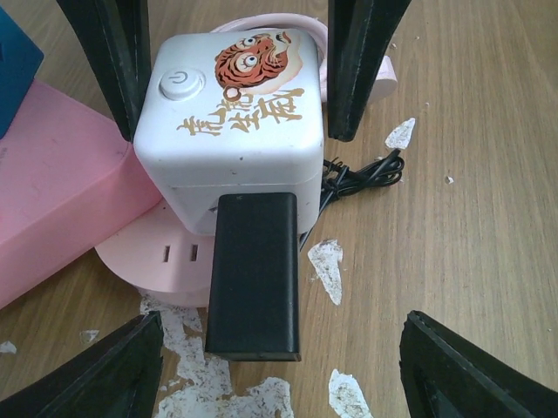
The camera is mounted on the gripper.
**vertically in the picture, does the black plug go down or up to reach the white tiger-print cube at pixel (232, 97)?**
Up.

**Need to move the gripper away from the round pink disc — which way sideways should it go?**
Right.

**To open up space between the gripper and the white tiger-print cube at pixel (232, 97), which way should the gripper move sideways?**
Right.

**From the camera's viewpoint, does the round pink disc sit closer or farther than the black plug?**
Farther.

**is the white tiger-print cube at pixel (232, 97) farther from the camera than the round pink disc or closer? one word please**
Closer.

**The black plug doesn't move. Which way, right or left, does the round pink disc need to travel in the image to reach it?**
Right.

**Image-space vertical direction of the white tiger-print cube at pixel (232, 97) relative to the round pink disc: up or down?**
Up.

